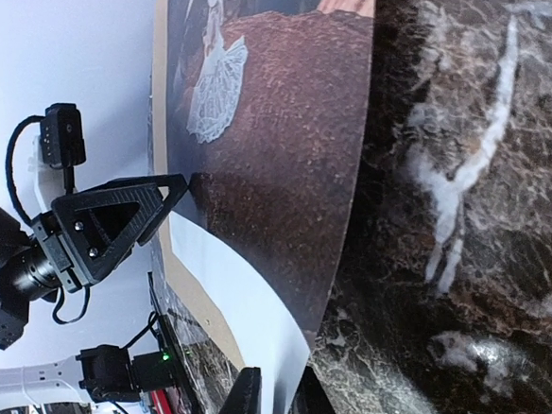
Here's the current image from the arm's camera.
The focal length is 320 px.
- lens-to-point (400, 316) distance (millimeters): 89
- lens-to-point (151, 20) distance (millimeters): 446
- lens-to-point (54, 55) distance (millimeters): 392
- lens-to-point (323, 408) distance (millimeters): 67
- lens-to-point (236, 228) distance (millimeters): 180
- lens-to-point (267, 282) distance (millimeters): 152
